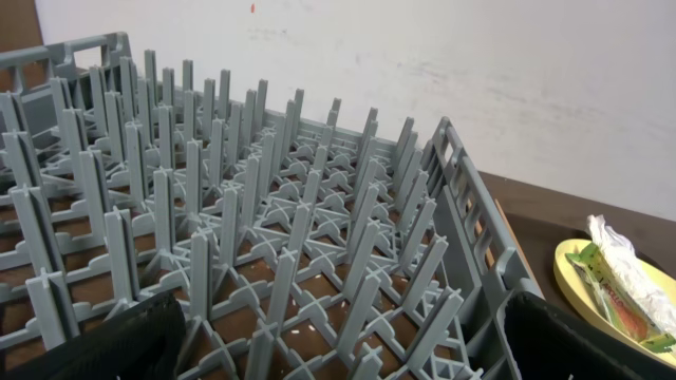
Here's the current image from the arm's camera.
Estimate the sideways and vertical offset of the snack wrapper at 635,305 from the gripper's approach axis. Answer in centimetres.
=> The sideways and vertical offset from the gripper's axis to the snack wrapper at 635,305 is 31.3 centimetres right and 19.7 centimetres down.
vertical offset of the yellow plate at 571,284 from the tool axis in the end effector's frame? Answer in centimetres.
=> The up/down move of the end effector in its own frame that lines it up with the yellow plate at 571,284 is 19.2 centimetres down.
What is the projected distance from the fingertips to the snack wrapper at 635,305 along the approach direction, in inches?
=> Approx. 7.9 inches.
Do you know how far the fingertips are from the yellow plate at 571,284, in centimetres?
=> roughly 39.5 centimetres
